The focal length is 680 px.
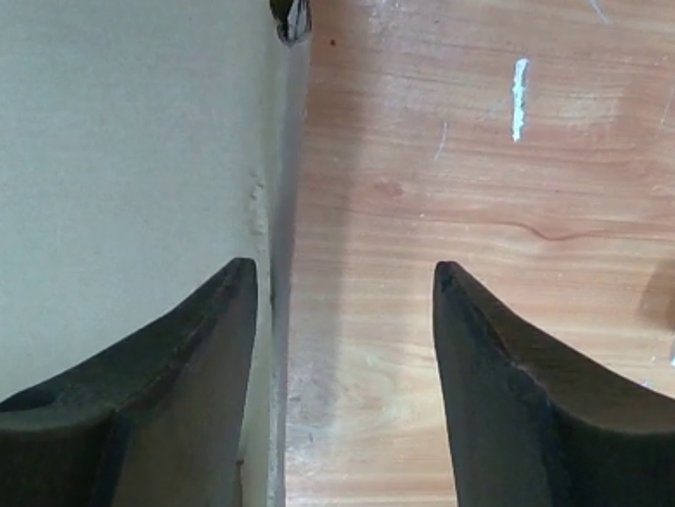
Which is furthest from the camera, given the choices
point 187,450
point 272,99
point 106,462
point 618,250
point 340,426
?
point 340,426

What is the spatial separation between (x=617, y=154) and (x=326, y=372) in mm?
124

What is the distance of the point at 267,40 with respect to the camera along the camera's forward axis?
0.18m

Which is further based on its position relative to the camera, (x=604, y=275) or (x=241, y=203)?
(x=604, y=275)

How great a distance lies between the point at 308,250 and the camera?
0.22m

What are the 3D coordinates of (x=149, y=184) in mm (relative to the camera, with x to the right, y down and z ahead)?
(-55, -21, 198)

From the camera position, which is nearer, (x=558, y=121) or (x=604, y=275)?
(x=558, y=121)

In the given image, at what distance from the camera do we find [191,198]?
202 millimetres

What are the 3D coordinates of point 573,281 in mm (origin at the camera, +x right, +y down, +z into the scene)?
(83, 10, 237)

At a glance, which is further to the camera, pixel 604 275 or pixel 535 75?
pixel 604 275

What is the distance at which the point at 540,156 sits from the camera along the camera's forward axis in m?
0.21

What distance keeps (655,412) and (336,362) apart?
179 millimetres

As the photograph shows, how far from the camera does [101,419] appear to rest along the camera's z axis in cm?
6.5

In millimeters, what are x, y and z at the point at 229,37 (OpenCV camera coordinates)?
(-29, -58, 176)

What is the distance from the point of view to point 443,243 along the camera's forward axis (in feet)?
0.73

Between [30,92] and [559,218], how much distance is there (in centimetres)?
16.6

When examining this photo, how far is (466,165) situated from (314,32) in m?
0.06

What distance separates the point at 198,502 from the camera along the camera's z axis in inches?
3.89

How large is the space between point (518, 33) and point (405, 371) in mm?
126

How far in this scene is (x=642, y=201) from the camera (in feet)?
0.73

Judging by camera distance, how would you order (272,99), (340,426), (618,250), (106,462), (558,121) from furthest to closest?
1. (340,426)
2. (618,250)
3. (558,121)
4. (272,99)
5. (106,462)

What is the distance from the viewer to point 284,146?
7.15 inches
